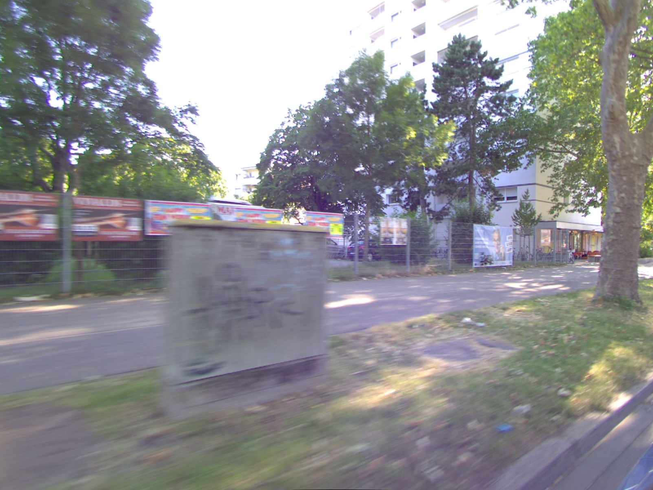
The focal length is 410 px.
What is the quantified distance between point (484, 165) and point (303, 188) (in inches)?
564

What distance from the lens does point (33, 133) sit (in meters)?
10.6

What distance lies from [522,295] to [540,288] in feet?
6.11

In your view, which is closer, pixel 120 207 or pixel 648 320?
pixel 648 320

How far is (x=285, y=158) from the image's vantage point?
120 ft

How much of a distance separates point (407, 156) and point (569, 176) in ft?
62.9

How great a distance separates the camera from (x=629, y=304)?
7.27m

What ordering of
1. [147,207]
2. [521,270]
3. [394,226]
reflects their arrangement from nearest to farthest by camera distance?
[147,207] → [394,226] → [521,270]

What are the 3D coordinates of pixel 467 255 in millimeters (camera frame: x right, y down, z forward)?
(6956, 520, 19667)

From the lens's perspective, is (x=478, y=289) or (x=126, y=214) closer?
(x=126, y=214)

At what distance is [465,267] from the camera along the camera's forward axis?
53.3 ft

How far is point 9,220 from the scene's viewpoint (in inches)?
287

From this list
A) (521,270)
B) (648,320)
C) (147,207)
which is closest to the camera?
(648,320)

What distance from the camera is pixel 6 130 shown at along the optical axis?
8807 mm

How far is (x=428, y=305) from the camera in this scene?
773cm

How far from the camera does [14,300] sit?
7.21 m

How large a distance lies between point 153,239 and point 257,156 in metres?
28.1

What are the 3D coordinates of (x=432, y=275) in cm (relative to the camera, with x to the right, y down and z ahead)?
(353, 98, 1338)

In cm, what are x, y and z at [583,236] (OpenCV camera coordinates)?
(2598, -83, 4008)

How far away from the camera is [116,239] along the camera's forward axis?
27.3 feet

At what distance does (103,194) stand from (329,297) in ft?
19.4

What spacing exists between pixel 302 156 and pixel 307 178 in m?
18.7

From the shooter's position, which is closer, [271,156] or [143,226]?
[143,226]
